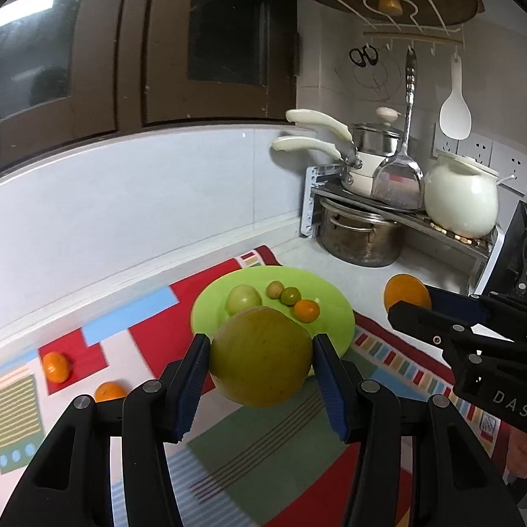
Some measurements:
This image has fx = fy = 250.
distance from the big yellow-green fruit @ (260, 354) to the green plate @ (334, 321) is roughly 10.0 in
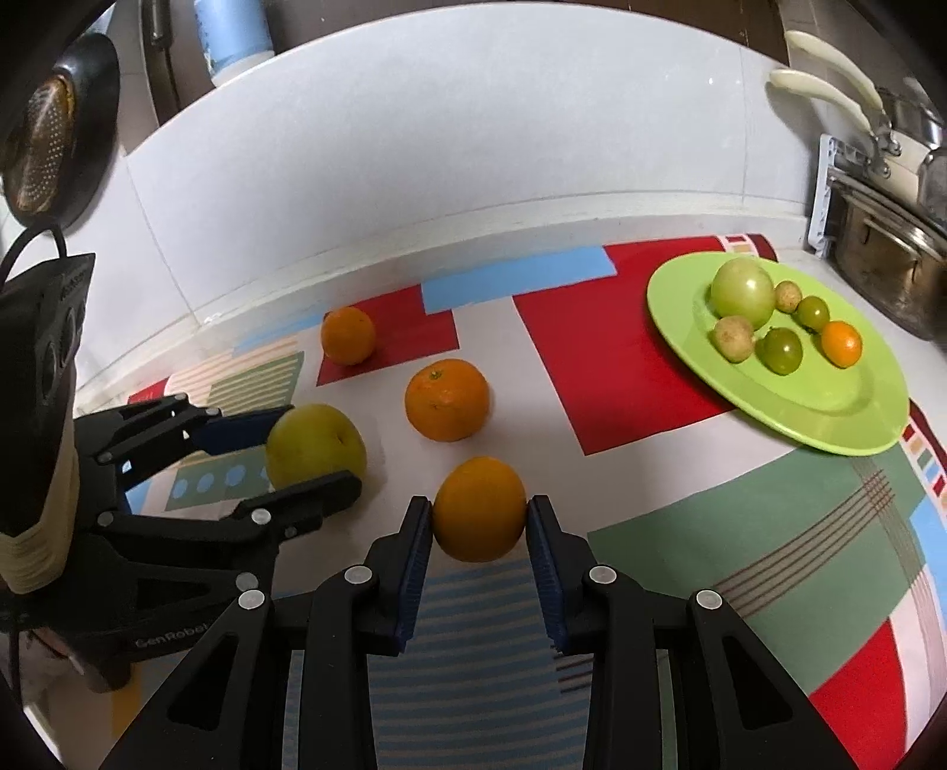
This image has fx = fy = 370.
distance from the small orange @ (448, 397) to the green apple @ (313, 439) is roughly 2.5 in
